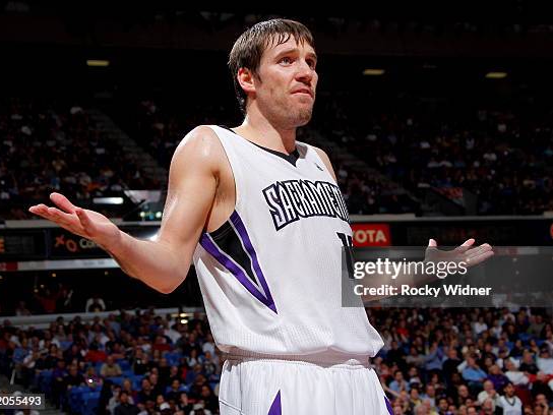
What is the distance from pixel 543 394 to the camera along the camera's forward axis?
12726mm

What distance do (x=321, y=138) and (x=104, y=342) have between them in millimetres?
13061

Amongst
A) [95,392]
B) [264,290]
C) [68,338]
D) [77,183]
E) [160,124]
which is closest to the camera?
[264,290]

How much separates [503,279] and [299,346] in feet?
59.0

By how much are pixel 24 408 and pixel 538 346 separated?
917cm

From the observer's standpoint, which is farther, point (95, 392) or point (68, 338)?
point (68, 338)

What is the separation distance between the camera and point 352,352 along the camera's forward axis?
268 centimetres

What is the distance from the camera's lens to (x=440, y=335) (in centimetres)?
1566

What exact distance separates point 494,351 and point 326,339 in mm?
13353

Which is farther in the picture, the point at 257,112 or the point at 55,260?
the point at 55,260

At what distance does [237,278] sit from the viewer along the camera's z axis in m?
2.66

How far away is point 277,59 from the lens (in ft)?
9.19

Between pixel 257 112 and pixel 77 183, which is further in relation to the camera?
pixel 77 183

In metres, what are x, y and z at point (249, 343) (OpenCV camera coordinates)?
(-0.08, 0.41, 2.62)

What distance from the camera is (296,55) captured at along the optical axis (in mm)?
2820

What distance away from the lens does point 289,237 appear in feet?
8.77

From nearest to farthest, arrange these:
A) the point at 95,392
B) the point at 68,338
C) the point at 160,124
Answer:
the point at 95,392 < the point at 68,338 < the point at 160,124

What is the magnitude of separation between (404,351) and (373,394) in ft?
41.7

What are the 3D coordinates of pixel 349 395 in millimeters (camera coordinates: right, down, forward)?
(222, 572, 2664)

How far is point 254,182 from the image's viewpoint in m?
2.72

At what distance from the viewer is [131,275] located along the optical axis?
8.00ft

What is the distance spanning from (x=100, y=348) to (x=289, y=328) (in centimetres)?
1282

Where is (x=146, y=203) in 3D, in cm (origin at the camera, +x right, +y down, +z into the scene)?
(-267, -7, 1803)
